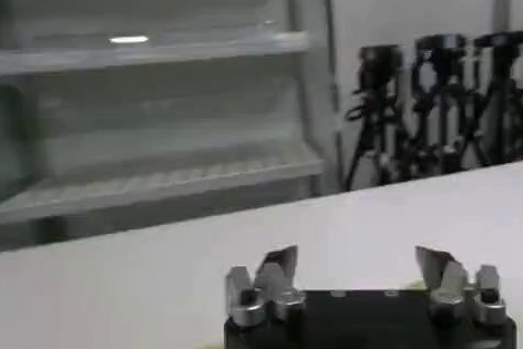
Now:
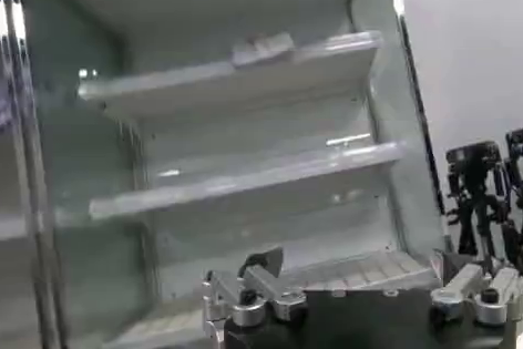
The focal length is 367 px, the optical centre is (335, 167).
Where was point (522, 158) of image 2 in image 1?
[427, 65]
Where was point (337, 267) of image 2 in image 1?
[241, 152]
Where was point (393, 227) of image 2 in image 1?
[299, 117]
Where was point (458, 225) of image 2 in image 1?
[359, 121]
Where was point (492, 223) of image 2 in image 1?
[387, 122]
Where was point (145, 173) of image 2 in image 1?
[14, 27]
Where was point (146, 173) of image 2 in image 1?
[15, 27]
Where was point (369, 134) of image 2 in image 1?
[284, 17]
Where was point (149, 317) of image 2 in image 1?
[33, 188]
